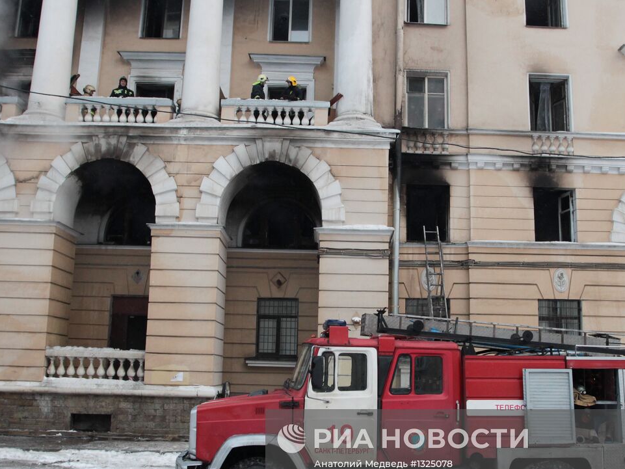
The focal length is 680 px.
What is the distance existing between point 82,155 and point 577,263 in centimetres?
1417

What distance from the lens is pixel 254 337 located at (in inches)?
785

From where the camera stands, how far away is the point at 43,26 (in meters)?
18.2

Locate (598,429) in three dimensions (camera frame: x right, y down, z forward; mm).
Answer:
(3753, 2574, 9325)

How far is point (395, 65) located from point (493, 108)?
321cm

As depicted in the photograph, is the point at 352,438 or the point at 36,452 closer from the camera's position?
the point at 352,438

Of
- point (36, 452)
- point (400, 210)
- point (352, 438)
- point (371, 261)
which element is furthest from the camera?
point (400, 210)

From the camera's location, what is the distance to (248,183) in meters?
20.3

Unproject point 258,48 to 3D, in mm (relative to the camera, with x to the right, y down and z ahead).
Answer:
(-1699, -5825, 21299)

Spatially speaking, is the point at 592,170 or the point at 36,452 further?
the point at 592,170

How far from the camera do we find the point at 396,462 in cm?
904

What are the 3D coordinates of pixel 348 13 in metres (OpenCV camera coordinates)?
(0.99, -6.10, 18.93)

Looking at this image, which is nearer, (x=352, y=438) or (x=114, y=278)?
(x=352, y=438)

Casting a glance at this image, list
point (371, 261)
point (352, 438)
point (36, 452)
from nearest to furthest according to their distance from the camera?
point (352, 438), point (36, 452), point (371, 261)

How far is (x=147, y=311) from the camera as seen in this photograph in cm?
1953

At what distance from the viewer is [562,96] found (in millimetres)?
21553

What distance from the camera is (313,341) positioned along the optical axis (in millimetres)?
9409

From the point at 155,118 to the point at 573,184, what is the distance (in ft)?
40.3

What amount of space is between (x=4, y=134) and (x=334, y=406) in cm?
1295

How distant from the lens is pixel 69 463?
43.1 ft

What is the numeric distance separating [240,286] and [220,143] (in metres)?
4.61

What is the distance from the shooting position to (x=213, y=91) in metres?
18.3

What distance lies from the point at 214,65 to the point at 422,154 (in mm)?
6639
